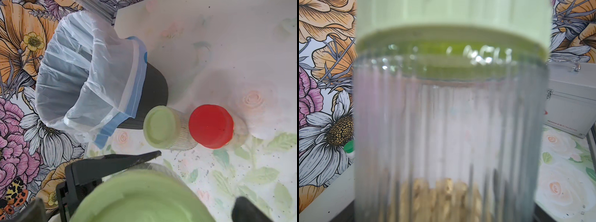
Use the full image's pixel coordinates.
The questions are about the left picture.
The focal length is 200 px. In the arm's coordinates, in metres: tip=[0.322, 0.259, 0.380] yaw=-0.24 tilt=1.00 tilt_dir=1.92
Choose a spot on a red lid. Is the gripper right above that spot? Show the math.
Red lid: pixel (212, 125)
Going straight down, the gripper lands at: (140, 206)
Gap right in the picture: about -0.052 m, ignoring height (the point only appears right of the landing spot because of the viewpoint)
Gap up in the picture: about 0.074 m
Picture right, in the arm's axes = (cos(yaw), sin(yaw)) = (cos(-0.24), sin(-0.24)) = (0.971, -0.238)
Picture up, in the arm's axes = (-sin(yaw), cos(yaw)) = (0.238, 0.971)
Move = gap right * picture right + gap up * picture up = -0.052 * (0.971, -0.238) + 0.074 * (0.238, 0.971) = (-0.033, 0.084) m
Goal = tip + move = (0.322, 0.259) + (-0.033, 0.084) = (0.289, 0.343) m
Distance to move = sqrt((-0.033)^2 + 0.084^2) = 0.090 m
Lined up (within 0.02 m)? 0.090 >= 0.02, so no
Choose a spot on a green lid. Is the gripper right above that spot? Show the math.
Green lid: pixel (162, 126)
Going straight down, the gripper lands at: (140, 206)
Gap right in the picture: about -0.148 m, ignoring height (the point only appears right of the landing spot because of the viewpoint)
Gap up in the picture: about 0.081 m
Picture right, in the arm's axes = (cos(yaw), sin(yaw)) = (cos(-0.24), sin(-0.24)) = (0.971, -0.238)
Picture up, in the arm's axes = (-sin(yaw), cos(yaw)) = (0.238, 0.971)
Move = gap right * picture right + gap up * picture up = -0.148 * (0.971, -0.238) + 0.081 * (0.238, 0.971) = (-0.124, 0.114) m
Goal = tip + move = (0.322, 0.259) + (-0.124, 0.114) = (0.198, 0.373) m
Distance to move = sqrt((-0.124)^2 + 0.114^2) = 0.168 m
Lined up (within 0.02 m)? 0.168 >= 0.02, so no
